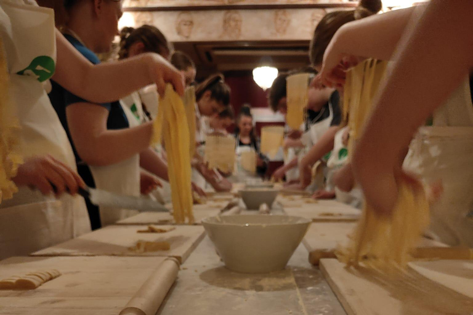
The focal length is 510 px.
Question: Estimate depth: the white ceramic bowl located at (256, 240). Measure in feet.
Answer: Maybe 3.4 feet.

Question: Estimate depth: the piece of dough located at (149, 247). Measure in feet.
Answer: Maybe 3.9 feet.

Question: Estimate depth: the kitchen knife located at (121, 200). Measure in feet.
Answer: Maybe 4.1 feet.

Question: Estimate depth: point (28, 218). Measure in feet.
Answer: Maybe 4.1 feet.

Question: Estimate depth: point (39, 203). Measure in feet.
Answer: Maybe 4.2 feet.

